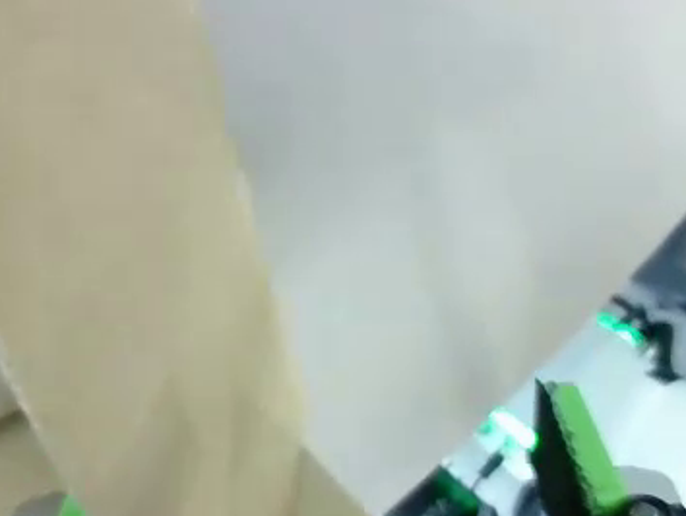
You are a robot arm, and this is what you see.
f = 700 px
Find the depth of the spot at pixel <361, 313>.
roughly 14.7 in

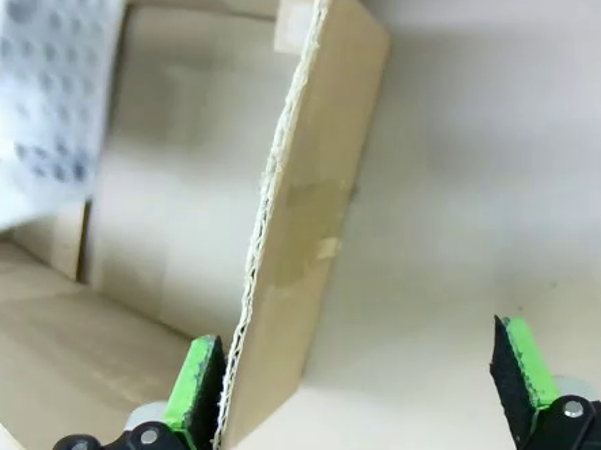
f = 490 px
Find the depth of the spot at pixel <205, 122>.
roughly 13.9 in

